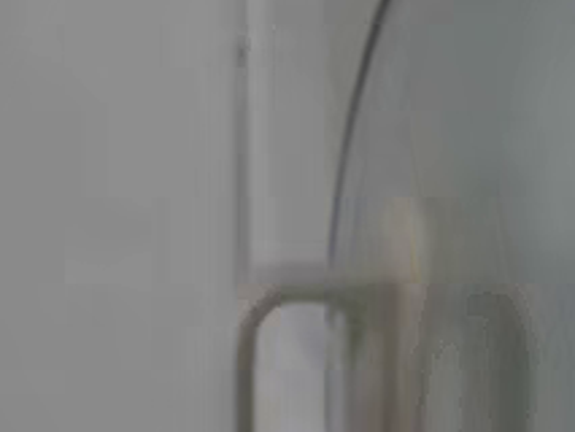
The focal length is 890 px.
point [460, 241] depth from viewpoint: 265 mm
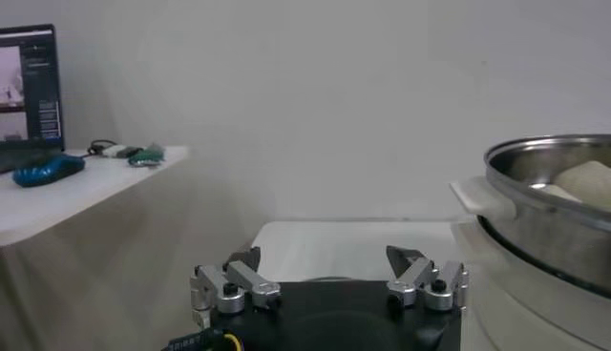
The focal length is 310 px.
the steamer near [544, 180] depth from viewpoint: 425 mm
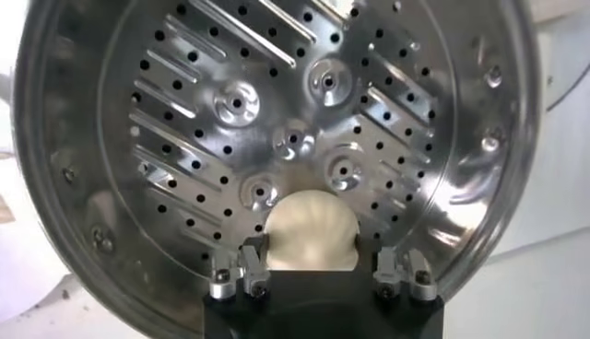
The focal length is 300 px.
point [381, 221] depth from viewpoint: 269 mm
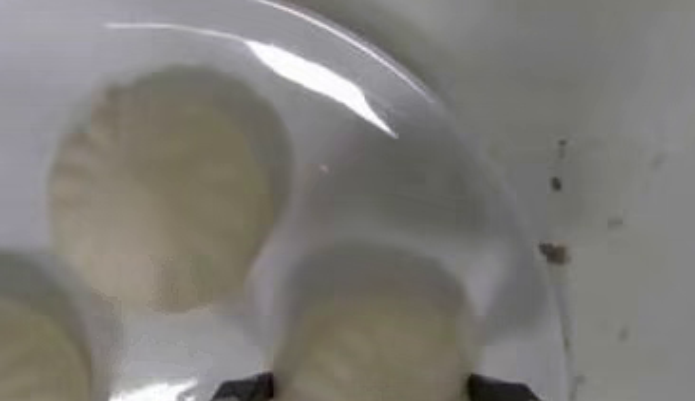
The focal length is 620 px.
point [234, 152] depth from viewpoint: 255 mm
